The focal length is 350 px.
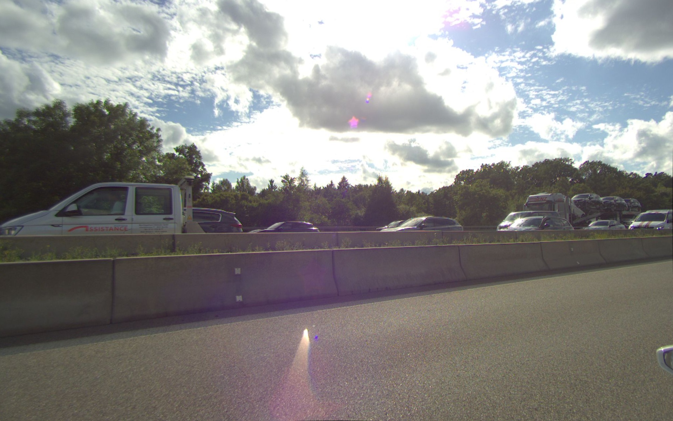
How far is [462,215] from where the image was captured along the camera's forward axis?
2010 inches

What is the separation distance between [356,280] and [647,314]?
4.66m

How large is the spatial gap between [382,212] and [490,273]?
34.7m

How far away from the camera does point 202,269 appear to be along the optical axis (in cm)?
536

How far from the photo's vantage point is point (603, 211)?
119 ft

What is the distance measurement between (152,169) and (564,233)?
110ft

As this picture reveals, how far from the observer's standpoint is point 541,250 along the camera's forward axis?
33.5 feet

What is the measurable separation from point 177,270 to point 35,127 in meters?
34.4

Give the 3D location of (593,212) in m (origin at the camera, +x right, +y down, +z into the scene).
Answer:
(24.18, -0.09, 32.79)

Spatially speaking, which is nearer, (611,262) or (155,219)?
(155,219)

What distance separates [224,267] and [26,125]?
109 ft

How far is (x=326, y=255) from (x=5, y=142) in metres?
33.1

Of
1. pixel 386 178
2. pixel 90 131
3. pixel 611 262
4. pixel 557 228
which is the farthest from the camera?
pixel 386 178

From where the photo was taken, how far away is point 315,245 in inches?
287

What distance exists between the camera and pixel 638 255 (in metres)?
13.2

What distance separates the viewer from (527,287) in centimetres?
729

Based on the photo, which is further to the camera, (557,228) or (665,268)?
(557,228)

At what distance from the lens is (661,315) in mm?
5301

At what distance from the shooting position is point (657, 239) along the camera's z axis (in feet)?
48.3

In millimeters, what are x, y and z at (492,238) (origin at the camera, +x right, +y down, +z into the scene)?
(4588, 740, 10341)

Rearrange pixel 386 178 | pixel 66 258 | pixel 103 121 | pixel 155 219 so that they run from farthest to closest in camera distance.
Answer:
pixel 386 178 > pixel 103 121 > pixel 155 219 > pixel 66 258

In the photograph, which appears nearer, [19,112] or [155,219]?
[155,219]

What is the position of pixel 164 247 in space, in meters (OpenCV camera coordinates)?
(-3.05, 0.58, 6.04)
